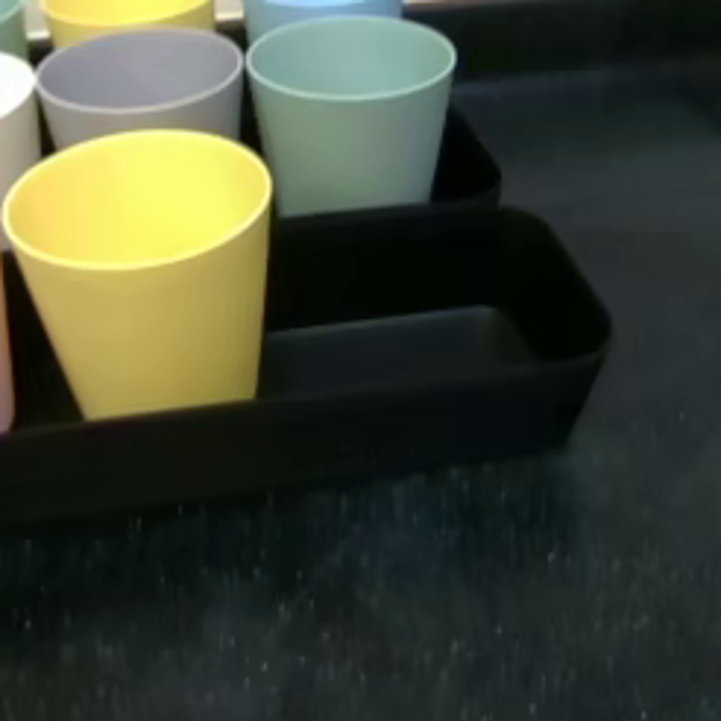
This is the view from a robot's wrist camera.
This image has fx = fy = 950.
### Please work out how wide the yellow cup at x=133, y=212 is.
6.4 cm

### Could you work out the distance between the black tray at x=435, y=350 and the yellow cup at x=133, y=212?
Looks like 11.4 cm.

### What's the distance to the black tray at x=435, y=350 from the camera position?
32.9 cm from the camera.

